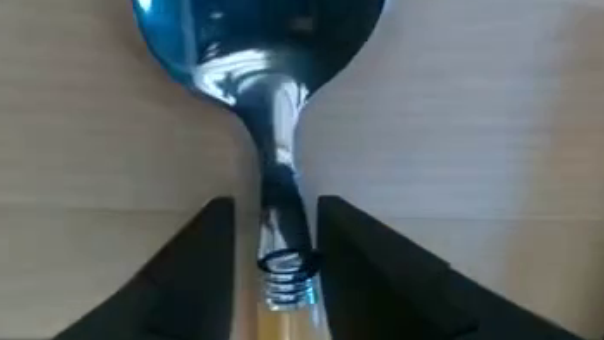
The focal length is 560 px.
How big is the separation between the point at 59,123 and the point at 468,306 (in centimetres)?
6.7

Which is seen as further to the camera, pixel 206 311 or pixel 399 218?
pixel 399 218

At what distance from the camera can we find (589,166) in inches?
4.89

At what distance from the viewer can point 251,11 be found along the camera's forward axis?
83 millimetres

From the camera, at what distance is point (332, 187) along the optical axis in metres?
0.11

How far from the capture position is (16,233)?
0.09 m

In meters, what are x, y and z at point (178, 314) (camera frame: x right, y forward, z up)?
(-0.014, 0.062, -0.016)

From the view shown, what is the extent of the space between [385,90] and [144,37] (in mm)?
45

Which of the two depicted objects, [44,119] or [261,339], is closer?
[44,119]

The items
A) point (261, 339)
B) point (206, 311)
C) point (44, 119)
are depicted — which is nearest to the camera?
point (206, 311)

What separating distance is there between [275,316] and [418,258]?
37 mm

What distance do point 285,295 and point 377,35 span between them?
0.05m

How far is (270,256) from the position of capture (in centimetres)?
10.0

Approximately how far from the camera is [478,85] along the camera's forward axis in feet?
0.36

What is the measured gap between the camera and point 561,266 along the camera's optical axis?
132 millimetres

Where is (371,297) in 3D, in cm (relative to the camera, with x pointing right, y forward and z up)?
(0.9, 8.1, -1.8)

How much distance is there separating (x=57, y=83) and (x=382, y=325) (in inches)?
2.42

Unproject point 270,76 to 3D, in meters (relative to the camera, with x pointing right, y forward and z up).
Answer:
(-0.005, 0.088, 0.015)

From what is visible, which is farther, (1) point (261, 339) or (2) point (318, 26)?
(1) point (261, 339)

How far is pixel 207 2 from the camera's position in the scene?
0.08m

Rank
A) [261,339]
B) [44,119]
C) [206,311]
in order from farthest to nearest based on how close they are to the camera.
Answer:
[261,339], [44,119], [206,311]

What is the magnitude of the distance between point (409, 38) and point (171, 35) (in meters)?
0.04

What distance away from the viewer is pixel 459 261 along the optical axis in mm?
123
